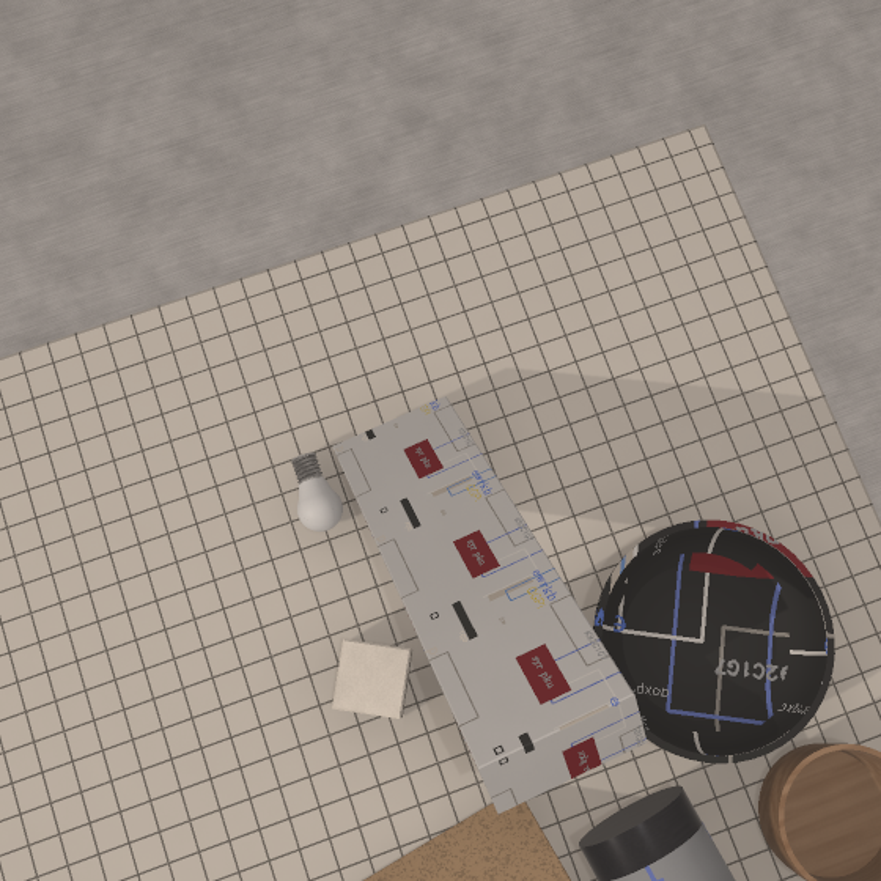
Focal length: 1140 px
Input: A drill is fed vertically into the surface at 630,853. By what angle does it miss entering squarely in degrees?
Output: 23 deg
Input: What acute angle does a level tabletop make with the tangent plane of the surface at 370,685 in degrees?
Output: 0 deg
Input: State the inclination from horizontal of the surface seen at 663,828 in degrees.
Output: 16 deg
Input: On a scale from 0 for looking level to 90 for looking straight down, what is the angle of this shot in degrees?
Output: 78 deg
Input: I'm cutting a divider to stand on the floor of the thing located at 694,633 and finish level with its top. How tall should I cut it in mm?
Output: 27 mm
